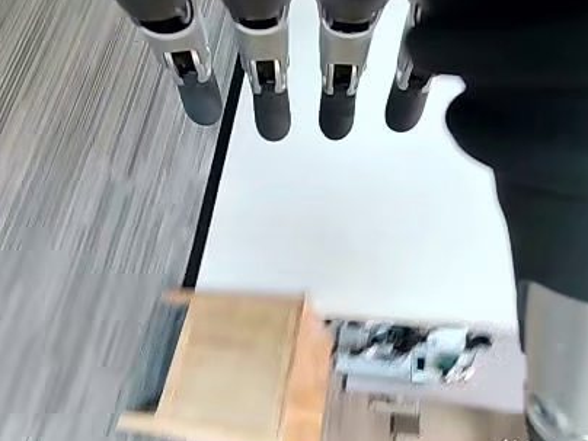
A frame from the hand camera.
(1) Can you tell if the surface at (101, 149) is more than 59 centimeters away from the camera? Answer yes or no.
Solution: yes
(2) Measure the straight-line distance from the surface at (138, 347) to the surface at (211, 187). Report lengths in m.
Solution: 0.472 meters
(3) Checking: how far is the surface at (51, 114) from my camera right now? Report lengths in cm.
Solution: 85.1 centimeters
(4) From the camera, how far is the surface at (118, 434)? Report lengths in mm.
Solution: 1034 millimeters
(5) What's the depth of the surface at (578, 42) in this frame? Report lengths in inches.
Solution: 2.2 inches
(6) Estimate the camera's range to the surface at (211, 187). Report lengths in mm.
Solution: 1321 millimeters
